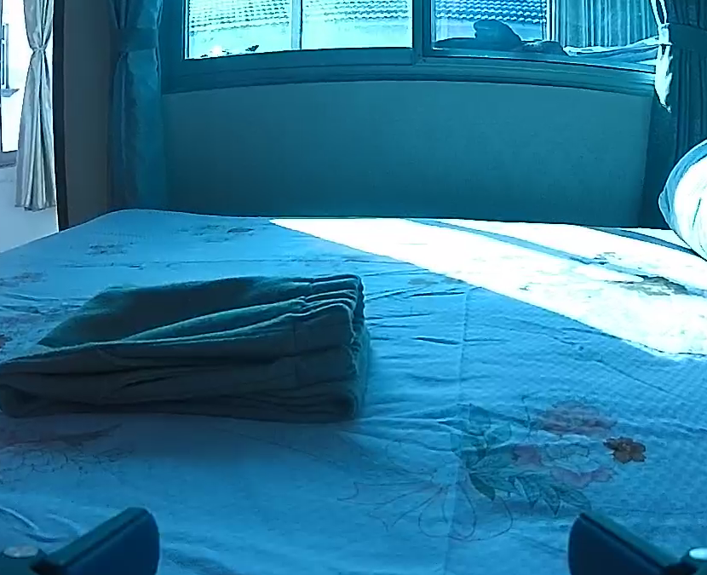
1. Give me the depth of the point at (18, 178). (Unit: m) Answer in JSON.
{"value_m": 3.58}
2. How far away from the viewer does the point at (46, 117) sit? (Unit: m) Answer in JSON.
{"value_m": 3.52}
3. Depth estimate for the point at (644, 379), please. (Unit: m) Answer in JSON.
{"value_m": 0.49}
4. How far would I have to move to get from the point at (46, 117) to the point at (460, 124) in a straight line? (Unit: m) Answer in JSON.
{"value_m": 2.84}
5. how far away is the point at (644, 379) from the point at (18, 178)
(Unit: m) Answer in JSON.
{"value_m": 3.97}
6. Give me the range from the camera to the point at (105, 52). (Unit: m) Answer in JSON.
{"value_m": 1.88}
